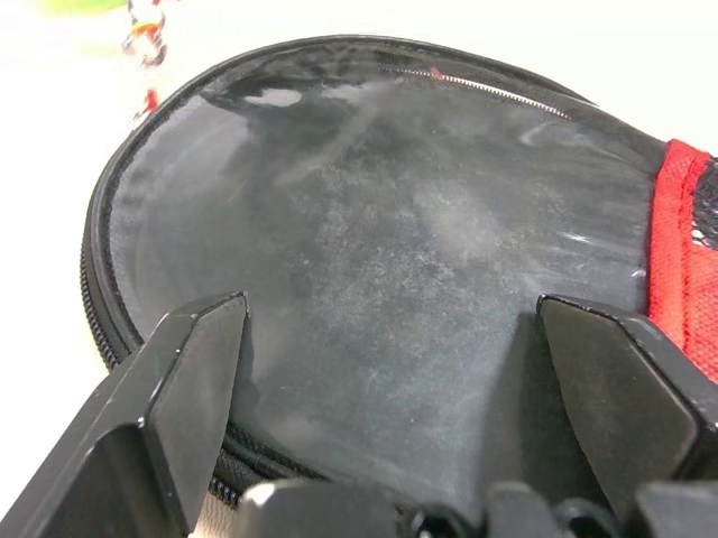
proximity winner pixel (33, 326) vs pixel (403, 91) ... Pixel (33, 326).
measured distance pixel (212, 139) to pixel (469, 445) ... 0.14 m.
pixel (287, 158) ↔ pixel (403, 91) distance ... 0.07 m.
